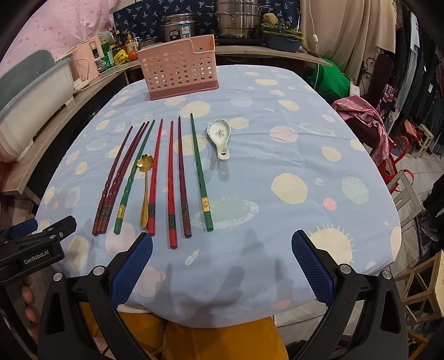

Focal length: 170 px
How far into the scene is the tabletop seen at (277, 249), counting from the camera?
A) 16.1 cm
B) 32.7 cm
A) 16.1 cm

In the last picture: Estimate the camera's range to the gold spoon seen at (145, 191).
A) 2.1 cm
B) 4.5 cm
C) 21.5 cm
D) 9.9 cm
C) 21.5 cm

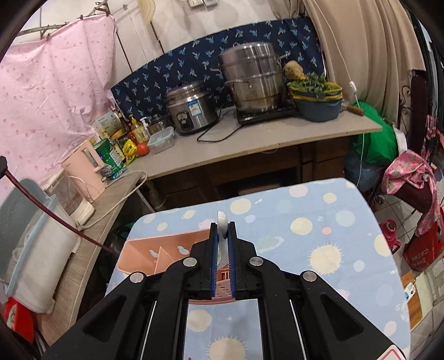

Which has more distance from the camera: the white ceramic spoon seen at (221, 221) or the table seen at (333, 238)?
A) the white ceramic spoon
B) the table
B) the table

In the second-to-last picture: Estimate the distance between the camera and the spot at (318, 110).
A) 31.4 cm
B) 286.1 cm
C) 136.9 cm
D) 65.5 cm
A) 31.4 cm

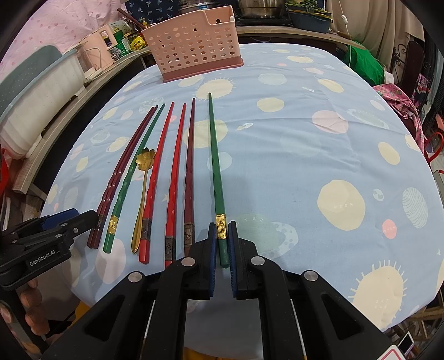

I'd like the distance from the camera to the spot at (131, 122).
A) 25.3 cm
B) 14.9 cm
A) 25.3 cm

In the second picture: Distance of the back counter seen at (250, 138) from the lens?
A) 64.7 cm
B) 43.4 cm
A) 64.7 cm

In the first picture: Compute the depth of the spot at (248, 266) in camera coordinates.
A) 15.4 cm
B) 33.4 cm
A) 15.4 cm

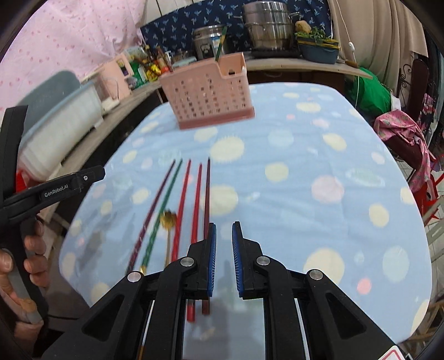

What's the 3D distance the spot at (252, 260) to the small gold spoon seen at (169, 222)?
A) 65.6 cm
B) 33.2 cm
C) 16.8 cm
C) 16.8 cm

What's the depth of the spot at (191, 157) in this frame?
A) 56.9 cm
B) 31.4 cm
B) 31.4 cm

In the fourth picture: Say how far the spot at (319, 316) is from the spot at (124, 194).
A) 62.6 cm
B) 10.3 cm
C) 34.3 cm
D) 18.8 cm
C) 34.3 cm

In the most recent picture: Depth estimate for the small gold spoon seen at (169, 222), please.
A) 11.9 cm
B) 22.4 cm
B) 22.4 cm

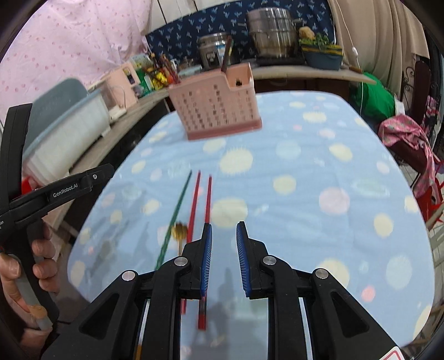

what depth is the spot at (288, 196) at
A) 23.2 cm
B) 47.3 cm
A) 23.2 cm

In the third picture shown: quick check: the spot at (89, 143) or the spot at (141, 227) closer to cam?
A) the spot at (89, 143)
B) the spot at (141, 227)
B) the spot at (141, 227)

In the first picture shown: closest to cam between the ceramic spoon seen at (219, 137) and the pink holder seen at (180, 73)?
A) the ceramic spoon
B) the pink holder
A) the ceramic spoon

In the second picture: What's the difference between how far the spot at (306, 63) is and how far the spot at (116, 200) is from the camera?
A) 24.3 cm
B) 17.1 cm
B) 17.1 cm

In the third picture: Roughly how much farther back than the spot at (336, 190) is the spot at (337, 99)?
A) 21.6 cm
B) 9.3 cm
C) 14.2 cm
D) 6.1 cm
D) 6.1 cm

